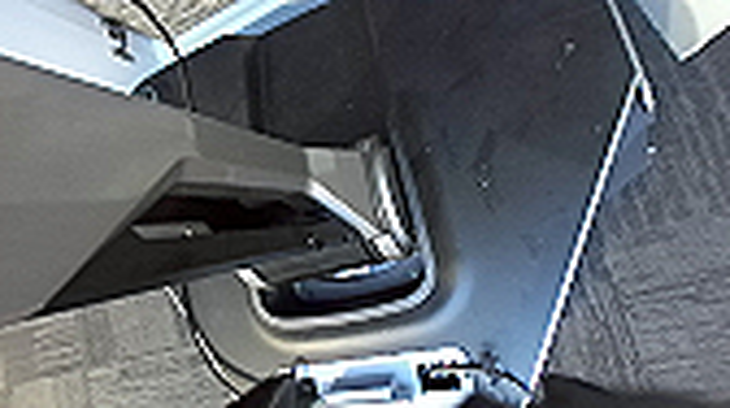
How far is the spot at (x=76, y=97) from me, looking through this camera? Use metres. 0.125
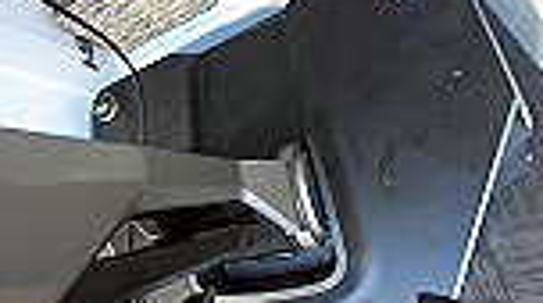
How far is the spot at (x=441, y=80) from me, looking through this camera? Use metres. 0.389
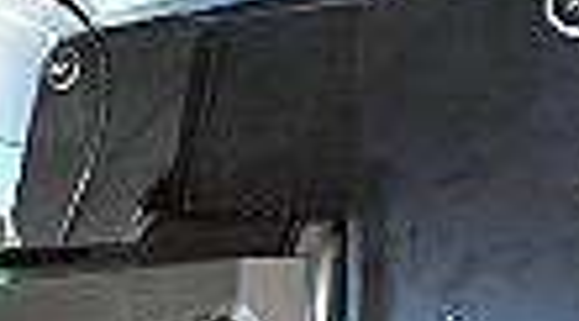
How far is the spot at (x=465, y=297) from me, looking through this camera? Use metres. 0.378
